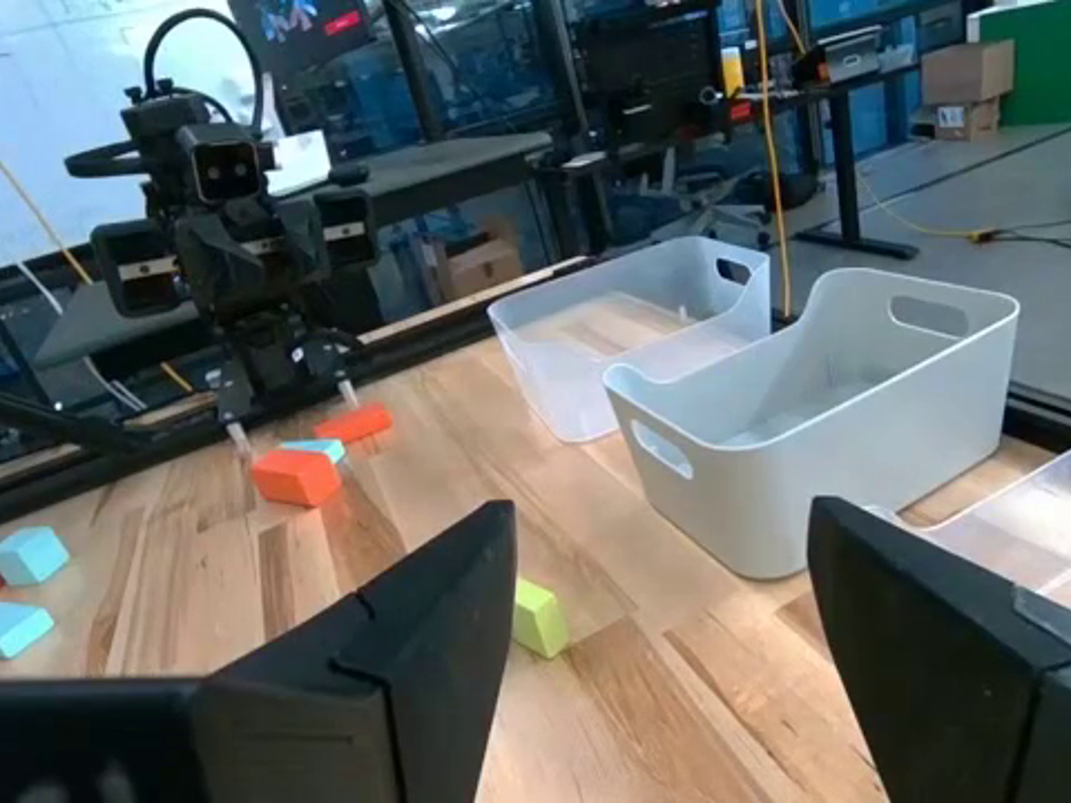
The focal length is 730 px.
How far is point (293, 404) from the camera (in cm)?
71.2
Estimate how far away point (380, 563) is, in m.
0.44
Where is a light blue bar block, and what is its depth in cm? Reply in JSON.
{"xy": [329, 447], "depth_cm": 58.4}
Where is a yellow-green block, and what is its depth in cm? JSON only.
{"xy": [541, 634], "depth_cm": 33.3}
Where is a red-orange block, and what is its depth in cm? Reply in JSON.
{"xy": [293, 476], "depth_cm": 52.7}
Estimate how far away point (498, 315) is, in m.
0.65
